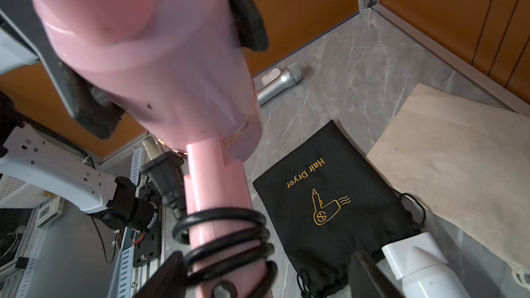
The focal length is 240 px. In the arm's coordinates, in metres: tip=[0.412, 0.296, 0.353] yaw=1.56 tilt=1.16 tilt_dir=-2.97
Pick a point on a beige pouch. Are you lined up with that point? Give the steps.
Beige pouch: at (495, 168)
Spot straight below the gripper: (269, 264)
Error right in the image: about 0.231 m
Error up in the image: about 0.160 m
Image right, in the arm's axes = (cos(yaw), sin(yaw)) = (cos(1.56), sin(1.56)) = (0.011, 1.000)
Image up, in the arm's axes = (-sin(yaw), cos(yaw)) = (-1.000, 0.011)
Move = error right * image right + error up * image up = 0.231 * (0.011, 1.000) + 0.160 * (-1.000, 0.011) = (-0.157, 0.233) m
Target = tip + move = (0.412, 0.296) + (-0.157, 0.233) = (0.255, 0.529) m
Distance to move = sqrt((-0.157)^2 + 0.233^2) = 0.281 m
Lined up (within 0.02 m)? 0.281 >= 0.02, so no
